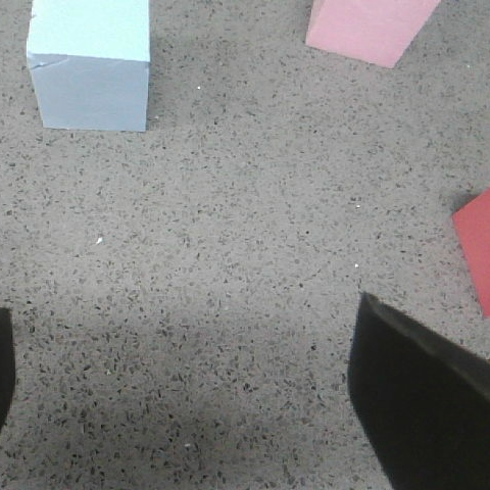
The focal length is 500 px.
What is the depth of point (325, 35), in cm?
33.5
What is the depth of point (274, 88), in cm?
32.7
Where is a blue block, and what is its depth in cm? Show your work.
Position in the image: (87, 45)
Edge pixels: (29, 65), (148, 65)
Size in pixels = 148 - 29 = 119 px
Real size ≈ 5.9 cm
Distance from the camera = focal length × real size / size in pixels = 500 × 5.9 / 119 = 24.8 cm
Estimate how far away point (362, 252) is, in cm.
28.3
